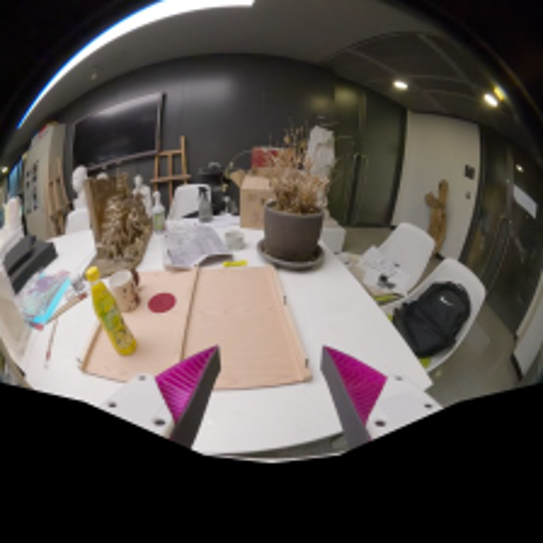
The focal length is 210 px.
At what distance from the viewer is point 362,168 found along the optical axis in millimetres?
3065

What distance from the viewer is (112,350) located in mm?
391

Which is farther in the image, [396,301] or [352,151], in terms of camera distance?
[352,151]

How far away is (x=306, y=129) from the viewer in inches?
92.45

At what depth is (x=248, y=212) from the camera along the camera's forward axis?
1.067 m

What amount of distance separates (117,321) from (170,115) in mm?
2662

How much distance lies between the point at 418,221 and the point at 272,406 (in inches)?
162.06

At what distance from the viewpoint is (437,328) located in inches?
28.67

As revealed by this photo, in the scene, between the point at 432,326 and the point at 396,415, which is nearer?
the point at 396,415

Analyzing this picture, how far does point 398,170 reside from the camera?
3206 mm

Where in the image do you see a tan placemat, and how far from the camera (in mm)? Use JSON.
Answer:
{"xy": [219, 321], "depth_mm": 537}

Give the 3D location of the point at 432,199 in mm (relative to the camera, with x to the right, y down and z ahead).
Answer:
(2621, -1155, 2545)

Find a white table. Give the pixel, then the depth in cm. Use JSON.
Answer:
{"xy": [292, 408], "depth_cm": 34.7}

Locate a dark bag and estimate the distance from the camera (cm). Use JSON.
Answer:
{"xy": [435, 318], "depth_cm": 76.4}

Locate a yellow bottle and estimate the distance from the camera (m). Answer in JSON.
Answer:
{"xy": [112, 316], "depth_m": 0.337}

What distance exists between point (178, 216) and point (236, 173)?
117.5 cm

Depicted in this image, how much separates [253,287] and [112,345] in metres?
0.458

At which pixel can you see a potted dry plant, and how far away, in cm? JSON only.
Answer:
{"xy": [294, 224], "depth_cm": 70.2}

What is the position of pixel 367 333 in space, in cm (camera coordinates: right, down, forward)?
(26.4, 17.3, 52.8)

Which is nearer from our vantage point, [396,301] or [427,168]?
[396,301]

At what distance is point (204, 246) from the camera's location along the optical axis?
2.863 feet

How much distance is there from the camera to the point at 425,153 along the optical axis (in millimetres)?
2559
